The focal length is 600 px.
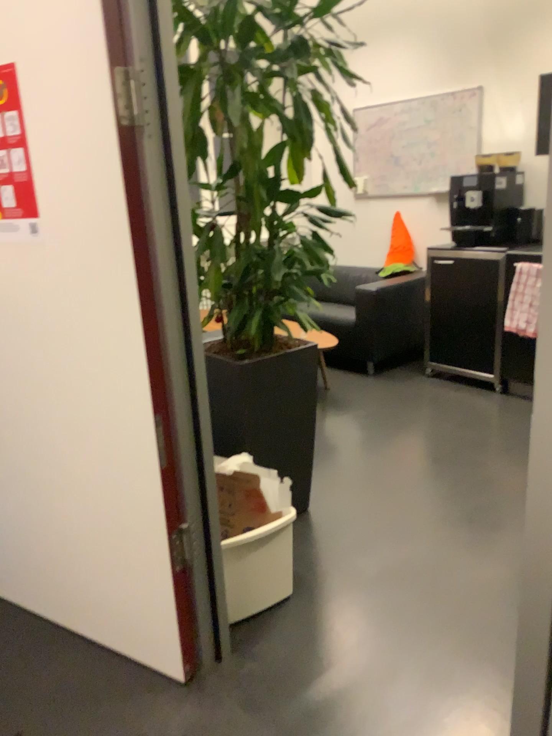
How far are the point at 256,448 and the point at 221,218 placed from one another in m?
0.89

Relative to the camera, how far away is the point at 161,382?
5.00 ft

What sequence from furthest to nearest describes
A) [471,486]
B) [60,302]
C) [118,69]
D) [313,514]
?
1. [471,486]
2. [313,514]
3. [60,302]
4. [118,69]

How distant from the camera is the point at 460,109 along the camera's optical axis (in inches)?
168

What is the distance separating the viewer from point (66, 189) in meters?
1.45

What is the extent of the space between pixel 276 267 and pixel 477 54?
294 cm

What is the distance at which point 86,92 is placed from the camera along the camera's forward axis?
1.34m

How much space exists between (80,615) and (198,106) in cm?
175

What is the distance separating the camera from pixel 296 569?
2.19 meters

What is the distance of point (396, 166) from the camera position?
4762 mm

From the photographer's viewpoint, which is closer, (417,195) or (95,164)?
(95,164)

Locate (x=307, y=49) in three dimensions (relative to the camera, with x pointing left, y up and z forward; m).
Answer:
(-0.12, 1.11, 2.15)

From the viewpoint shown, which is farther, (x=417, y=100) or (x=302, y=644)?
(x=417, y=100)

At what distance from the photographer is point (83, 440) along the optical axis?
1.68 meters

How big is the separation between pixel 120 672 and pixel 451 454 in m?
1.91

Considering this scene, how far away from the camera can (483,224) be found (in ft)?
12.9

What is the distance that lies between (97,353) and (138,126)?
0.56 meters

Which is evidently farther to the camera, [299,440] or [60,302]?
[299,440]

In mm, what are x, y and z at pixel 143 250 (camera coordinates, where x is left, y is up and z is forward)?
(309, 259, 1425)

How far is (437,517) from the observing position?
250 cm

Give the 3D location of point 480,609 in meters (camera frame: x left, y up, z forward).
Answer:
(-0.67, -0.81, 1.96)

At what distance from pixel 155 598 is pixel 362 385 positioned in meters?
2.67

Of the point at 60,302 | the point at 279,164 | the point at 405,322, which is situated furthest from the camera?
the point at 405,322
